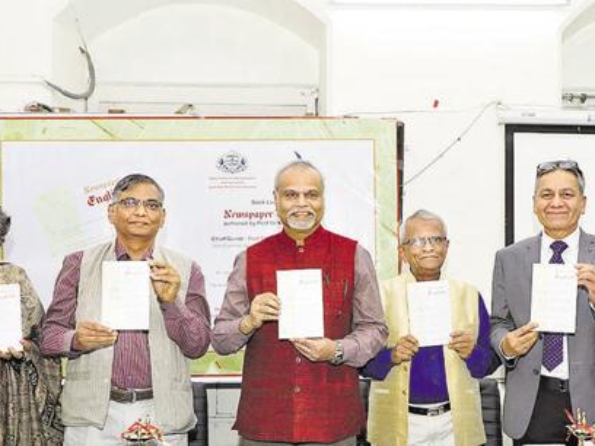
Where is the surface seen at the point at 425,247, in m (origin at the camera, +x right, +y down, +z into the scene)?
(0.51, 0.10, 3.30)

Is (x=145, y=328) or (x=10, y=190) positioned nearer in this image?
(x=145, y=328)

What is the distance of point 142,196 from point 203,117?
5.55ft

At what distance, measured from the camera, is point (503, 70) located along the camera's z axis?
518 centimetres

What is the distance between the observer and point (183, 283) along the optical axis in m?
3.22

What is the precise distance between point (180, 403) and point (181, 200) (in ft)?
6.07

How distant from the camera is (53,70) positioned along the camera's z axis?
5.29m

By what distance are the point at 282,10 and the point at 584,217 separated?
242 cm

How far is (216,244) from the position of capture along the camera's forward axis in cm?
478

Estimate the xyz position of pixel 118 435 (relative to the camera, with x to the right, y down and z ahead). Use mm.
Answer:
(-649, 774, 3068)

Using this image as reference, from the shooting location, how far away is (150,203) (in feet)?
10.4

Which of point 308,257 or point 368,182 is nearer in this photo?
point 308,257

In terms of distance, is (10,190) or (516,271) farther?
(10,190)

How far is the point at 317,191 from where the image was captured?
3121 millimetres

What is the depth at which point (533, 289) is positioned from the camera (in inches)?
120

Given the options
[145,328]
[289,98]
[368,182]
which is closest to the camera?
[145,328]

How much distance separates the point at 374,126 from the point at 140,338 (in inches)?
81.7

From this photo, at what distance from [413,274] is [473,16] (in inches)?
95.8

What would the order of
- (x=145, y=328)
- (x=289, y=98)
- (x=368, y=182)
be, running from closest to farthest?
(x=145, y=328)
(x=368, y=182)
(x=289, y=98)

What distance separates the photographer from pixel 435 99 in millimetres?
5175

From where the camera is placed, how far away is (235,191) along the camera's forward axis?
477 cm

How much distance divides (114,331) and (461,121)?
2.87 metres

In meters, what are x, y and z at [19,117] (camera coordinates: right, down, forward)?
(-1.56, -0.60, 4.80)
